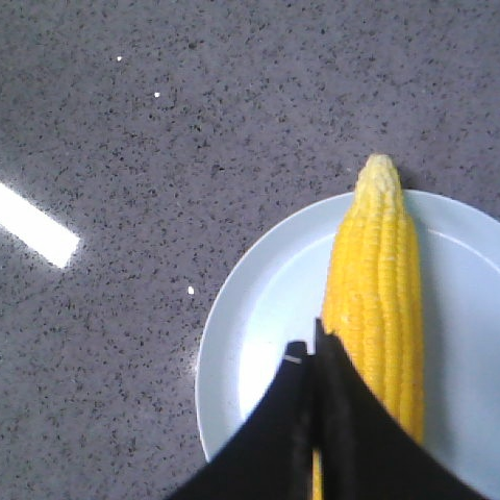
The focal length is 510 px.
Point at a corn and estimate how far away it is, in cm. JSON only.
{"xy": [371, 307], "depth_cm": 22.1}
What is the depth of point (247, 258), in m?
0.27
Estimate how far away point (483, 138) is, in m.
0.28
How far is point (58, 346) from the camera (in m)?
0.31
